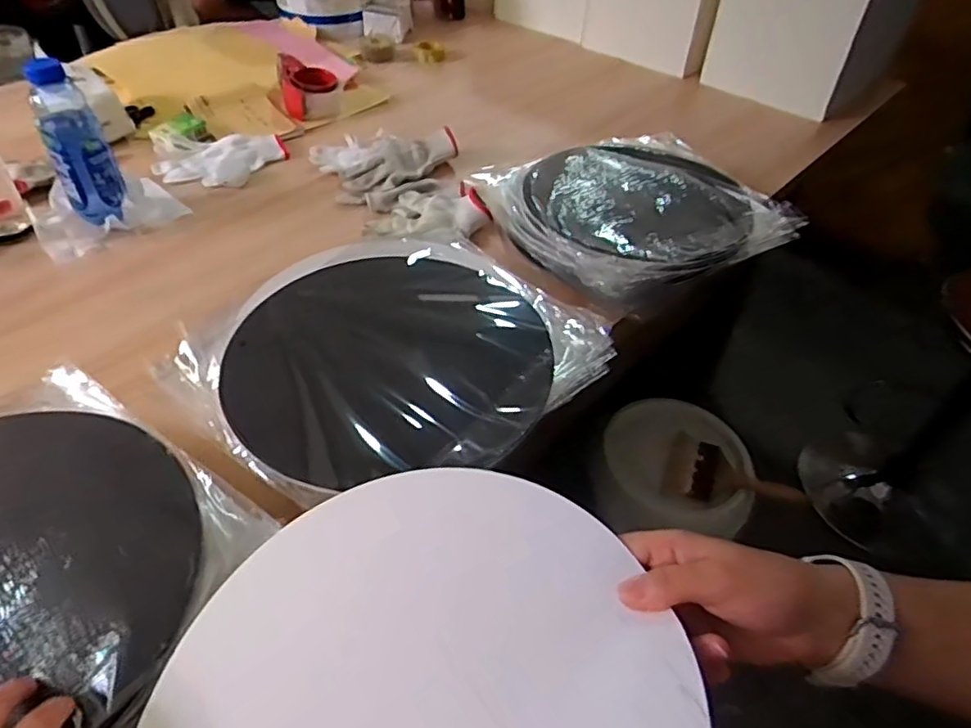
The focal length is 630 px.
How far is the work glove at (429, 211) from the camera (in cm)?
88.9
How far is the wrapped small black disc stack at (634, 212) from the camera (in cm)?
88.0
